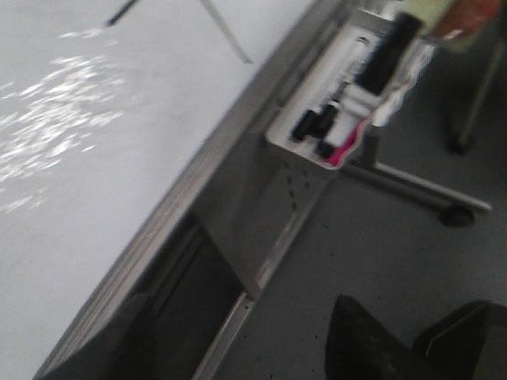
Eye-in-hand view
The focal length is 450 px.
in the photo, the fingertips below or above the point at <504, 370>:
above
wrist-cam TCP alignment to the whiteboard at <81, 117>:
86 millimetres to the left / 27 millimetres up
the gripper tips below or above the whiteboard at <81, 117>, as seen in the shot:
below
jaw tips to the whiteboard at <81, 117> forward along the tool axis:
151 millimetres
